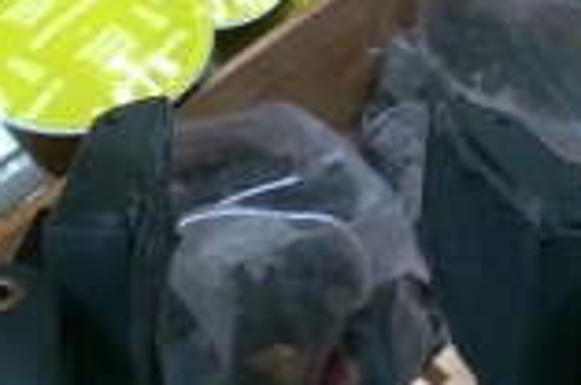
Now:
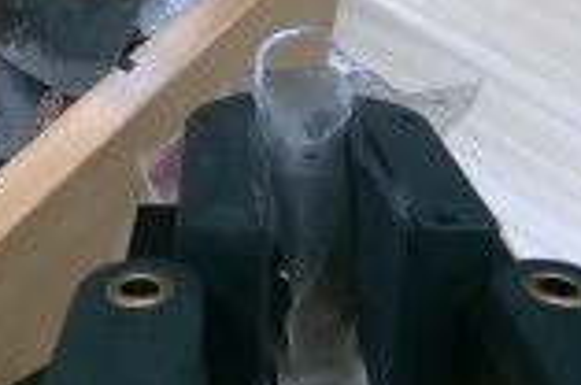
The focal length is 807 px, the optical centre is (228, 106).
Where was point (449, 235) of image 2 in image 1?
on the gripper
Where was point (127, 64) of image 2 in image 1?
out of view
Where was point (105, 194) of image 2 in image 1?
out of view
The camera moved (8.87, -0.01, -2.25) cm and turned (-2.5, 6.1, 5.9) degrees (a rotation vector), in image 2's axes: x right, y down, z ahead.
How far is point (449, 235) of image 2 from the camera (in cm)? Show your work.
Same point in image 1: it moves with the camera, so can't triangulate
Estimated depth ≈ 7.4 cm
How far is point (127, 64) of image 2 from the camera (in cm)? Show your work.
Same point in image 1: out of view, so can't triangulate
Estimated depth ≈ 18.5 cm
